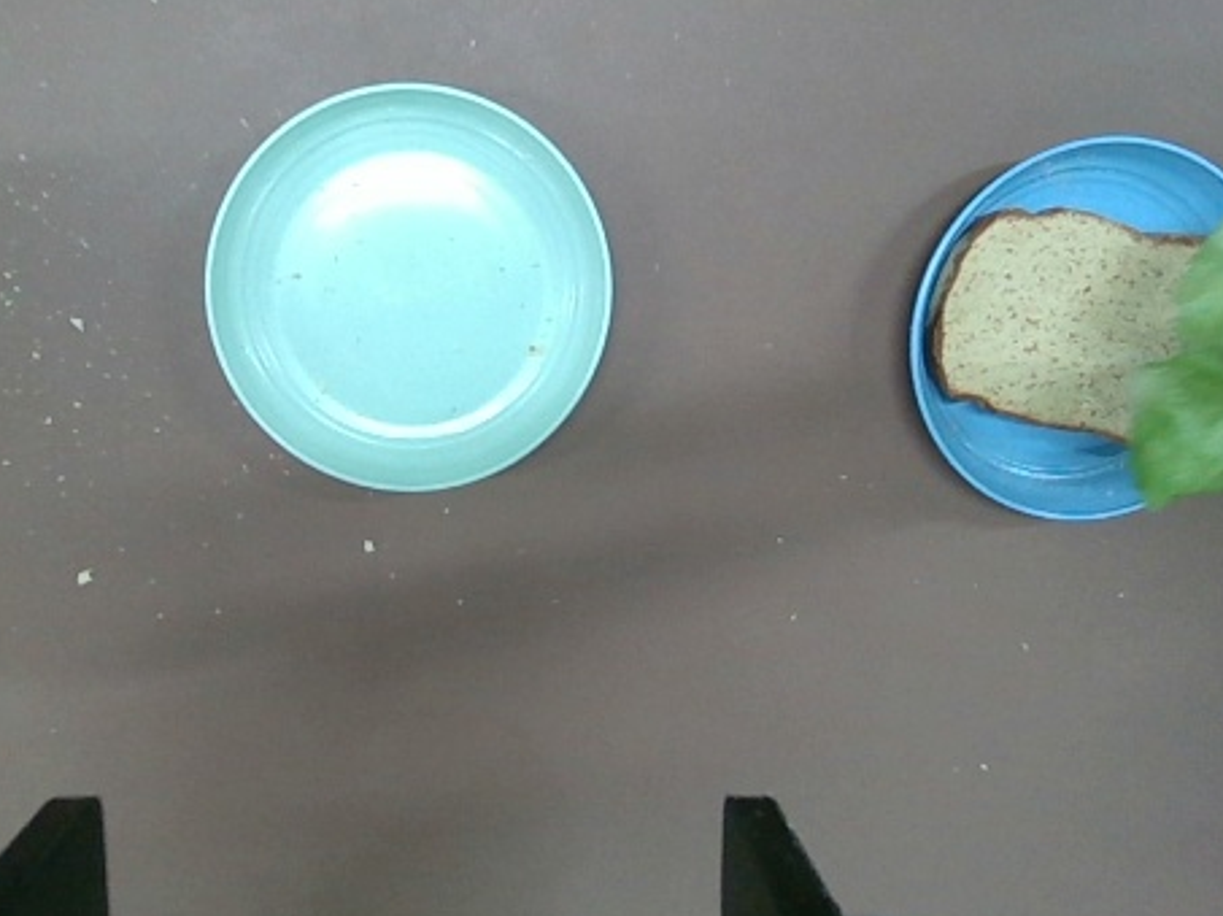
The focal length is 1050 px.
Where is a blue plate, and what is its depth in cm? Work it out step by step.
Position in the image: (406, 263)
Edge pixels: (265, 142), (551, 429)
Size in the image = sqrt((551 - 265)^2 + (429 - 142)^2) = 405 px
Real size ≈ 19.8 cm
Depth = focal length * real size / size in the image = 1050 * 19.8 / 405 = 51.3 cm
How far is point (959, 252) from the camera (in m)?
0.53
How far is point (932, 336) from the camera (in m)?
0.54
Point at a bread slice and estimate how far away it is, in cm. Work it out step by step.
Position in the image: (1059, 301)
Edge pixels: (1035, 422), (1082, 211)
Size in the image = sqrt((1082 - 1035)^2 + (422 - 211)^2) = 216 px
Real size ≈ 10.9 cm
Depth = focal length * real size / size in the image = 1050 * 10.9 / 216 = 53.0 cm
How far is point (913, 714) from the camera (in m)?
0.59
